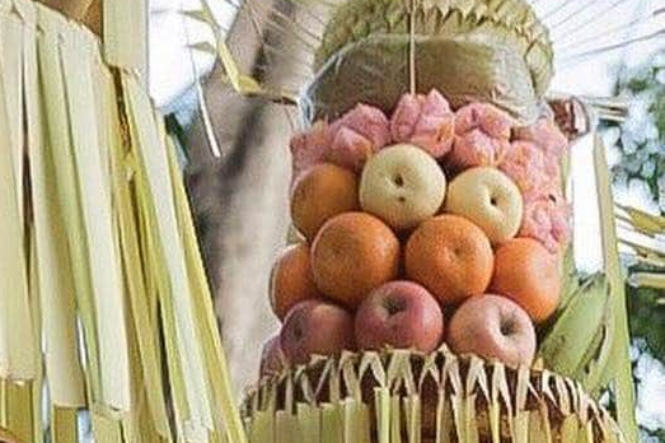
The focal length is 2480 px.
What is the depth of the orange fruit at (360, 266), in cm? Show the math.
Endpoints: (353, 211), (353, 310)
Physical span ~ 8.3 cm
Span in the image = 310 - 211 = 99 px
Depth = focal length * physical span / span in the image = 2480 * 8.3 / 99 = 207.9 cm
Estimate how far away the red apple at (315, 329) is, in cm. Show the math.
Endpoints: (278, 334), (353, 334)
Physical span ~ 6.3 cm
Span in the image = 353 - 278 = 75 px
Depth = focal length * physical span / span in the image = 2480 * 6.3 / 75 = 208.3 cm
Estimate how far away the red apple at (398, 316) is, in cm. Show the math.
Endpoints: (353, 320), (444, 320)
Physical span ~ 7.4 cm
Span in the image = 444 - 353 = 91 px
Depth = focal length * physical span / span in the image = 2480 * 7.4 / 91 = 201.7 cm
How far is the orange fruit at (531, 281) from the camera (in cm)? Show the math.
Endpoints: (495, 252), (561, 302)
Physical span ~ 6.9 cm
Span in the image = sqrt((561 - 495)**2 + (302 - 252)**2) = 83 px
Depth = focal length * physical span / span in the image = 2480 * 6.9 / 83 = 206.2 cm
